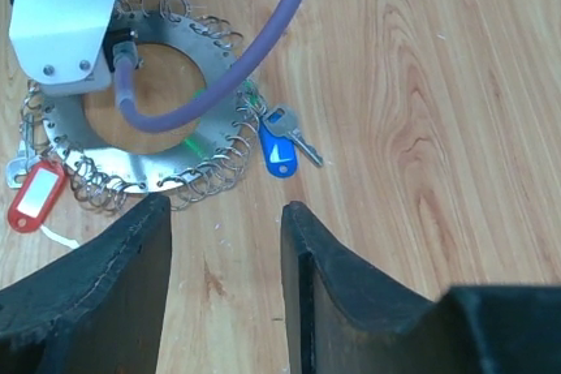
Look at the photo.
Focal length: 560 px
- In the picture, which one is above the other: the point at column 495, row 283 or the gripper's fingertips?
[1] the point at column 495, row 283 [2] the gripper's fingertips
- 2
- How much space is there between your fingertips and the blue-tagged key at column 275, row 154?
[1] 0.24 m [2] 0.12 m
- 1
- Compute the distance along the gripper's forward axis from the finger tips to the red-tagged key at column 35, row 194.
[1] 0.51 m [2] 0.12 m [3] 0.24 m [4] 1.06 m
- 2
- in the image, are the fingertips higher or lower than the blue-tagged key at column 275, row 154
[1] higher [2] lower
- 2
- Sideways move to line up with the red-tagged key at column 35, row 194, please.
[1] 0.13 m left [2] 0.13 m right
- 1
